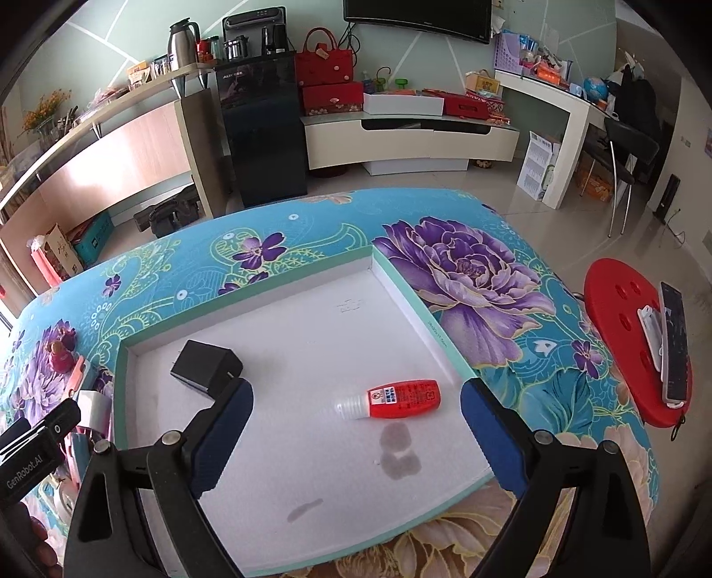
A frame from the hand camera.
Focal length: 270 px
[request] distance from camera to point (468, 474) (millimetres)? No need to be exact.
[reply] 161mm
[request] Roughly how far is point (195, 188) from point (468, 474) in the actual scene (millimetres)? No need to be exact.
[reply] 1425mm
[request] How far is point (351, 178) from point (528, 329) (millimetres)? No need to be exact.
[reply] 1332mm
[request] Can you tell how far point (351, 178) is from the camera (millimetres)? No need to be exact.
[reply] 1345mm
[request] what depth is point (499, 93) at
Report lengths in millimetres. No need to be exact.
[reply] 1215mm
